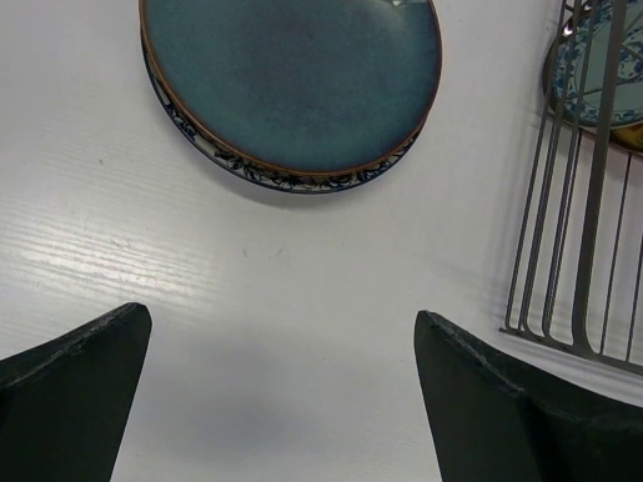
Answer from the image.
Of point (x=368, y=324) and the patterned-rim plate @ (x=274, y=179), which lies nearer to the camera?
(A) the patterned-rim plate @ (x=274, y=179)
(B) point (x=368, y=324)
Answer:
A
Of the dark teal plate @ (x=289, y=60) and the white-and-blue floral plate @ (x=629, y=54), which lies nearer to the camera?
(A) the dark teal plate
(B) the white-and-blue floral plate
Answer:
A
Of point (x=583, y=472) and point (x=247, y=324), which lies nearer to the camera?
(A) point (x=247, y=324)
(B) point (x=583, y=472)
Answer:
B
